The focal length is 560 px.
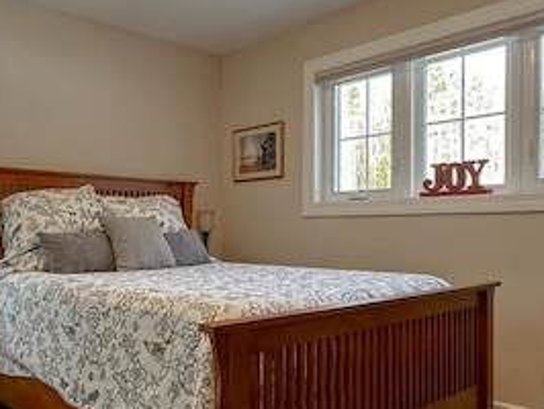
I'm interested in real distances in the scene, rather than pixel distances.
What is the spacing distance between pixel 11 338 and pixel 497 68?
281 cm

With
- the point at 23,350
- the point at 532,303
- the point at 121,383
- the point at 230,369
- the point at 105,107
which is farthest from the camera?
the point at 105,107

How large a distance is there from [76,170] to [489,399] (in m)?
2.62

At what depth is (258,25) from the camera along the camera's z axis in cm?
399

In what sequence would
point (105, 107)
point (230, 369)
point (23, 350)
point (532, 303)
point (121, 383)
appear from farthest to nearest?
point (105, 107) > point (532, 303) > point (23, 350) > point (121, 383) > point (230, 369)

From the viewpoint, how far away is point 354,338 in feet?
6.16

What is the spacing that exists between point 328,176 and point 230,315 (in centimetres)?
243

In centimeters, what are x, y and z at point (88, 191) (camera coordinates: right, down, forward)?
(-110, -7, 321)

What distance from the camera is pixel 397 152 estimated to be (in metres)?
3.56

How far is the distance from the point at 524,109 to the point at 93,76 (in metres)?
2.52

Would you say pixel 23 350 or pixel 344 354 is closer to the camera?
pixel 344 354

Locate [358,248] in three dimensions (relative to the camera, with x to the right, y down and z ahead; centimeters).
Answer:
(50, 29, 361)

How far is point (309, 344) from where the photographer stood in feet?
5.54

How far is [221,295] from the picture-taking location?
186 cm

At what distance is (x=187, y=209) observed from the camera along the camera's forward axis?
411cm

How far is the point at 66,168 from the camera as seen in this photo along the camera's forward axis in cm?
347

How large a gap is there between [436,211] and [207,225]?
64.0 inches

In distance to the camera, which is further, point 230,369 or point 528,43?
point 528,43

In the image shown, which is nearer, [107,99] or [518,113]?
[518,113]

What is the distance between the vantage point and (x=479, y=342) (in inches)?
102

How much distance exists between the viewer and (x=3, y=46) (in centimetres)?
323

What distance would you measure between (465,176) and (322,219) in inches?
35.9

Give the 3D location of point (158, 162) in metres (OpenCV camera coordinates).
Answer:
(-0.85, -0.29, 4.05)
